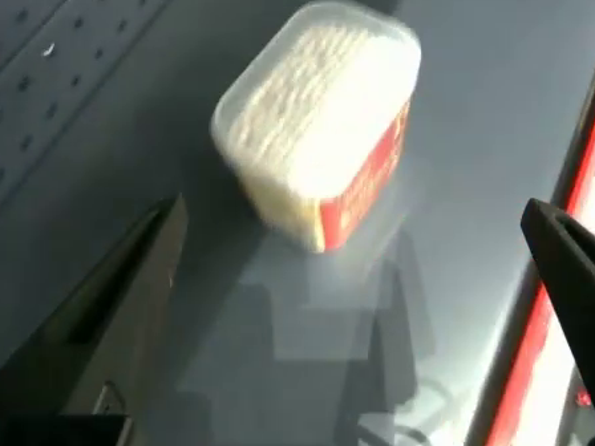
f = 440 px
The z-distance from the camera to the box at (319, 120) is 17.2cm.
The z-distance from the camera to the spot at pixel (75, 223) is 28.3cm.
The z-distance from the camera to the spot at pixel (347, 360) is 21.2cm.
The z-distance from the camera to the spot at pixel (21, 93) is 28.4cm.
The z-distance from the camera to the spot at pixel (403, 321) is 21.4cm.
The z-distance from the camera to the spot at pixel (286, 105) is 17.5cm.
